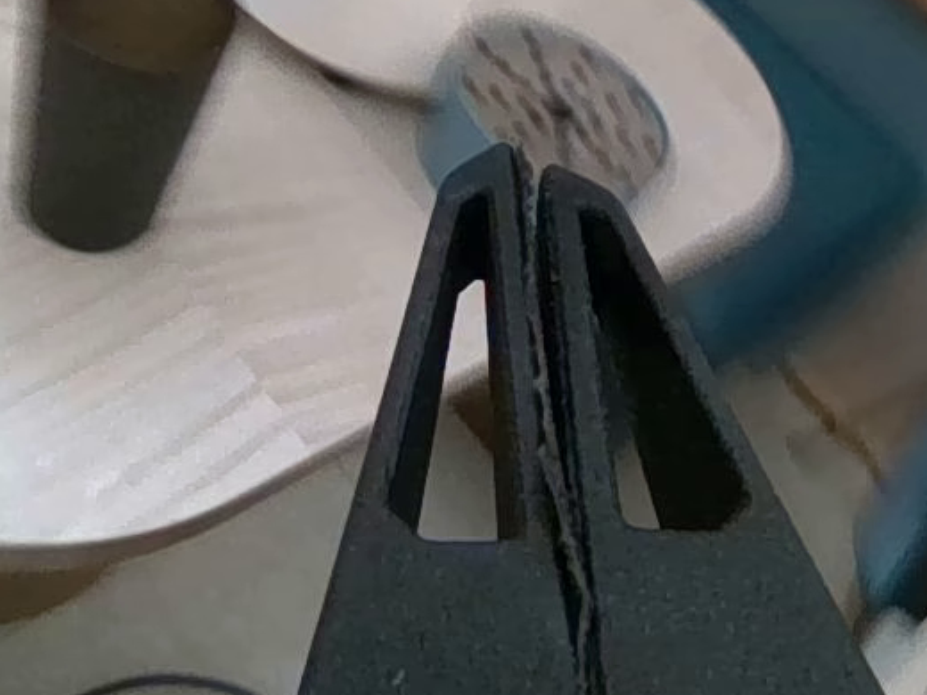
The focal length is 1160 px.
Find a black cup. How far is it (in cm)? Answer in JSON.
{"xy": [104, 148], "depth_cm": 43.9}
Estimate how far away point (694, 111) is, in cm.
74.1
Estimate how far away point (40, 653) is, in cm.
111.0
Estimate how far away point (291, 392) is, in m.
0.482
